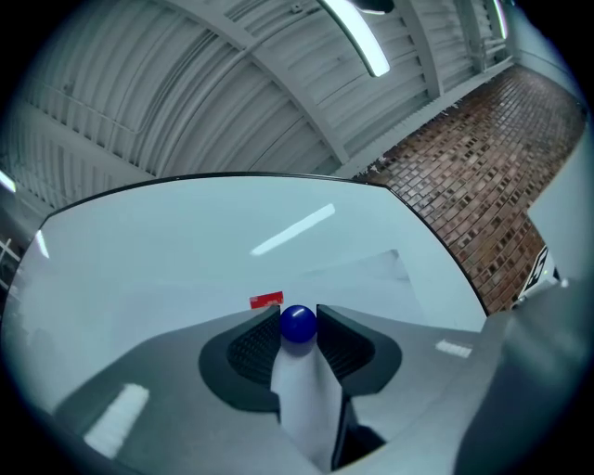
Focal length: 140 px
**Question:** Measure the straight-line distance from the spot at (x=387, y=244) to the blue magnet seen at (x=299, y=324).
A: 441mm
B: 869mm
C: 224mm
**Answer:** C

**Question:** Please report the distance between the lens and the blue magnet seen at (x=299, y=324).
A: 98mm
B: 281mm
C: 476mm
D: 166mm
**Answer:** A

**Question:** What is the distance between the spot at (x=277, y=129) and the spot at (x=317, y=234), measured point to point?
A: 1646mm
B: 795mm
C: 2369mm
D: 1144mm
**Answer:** D

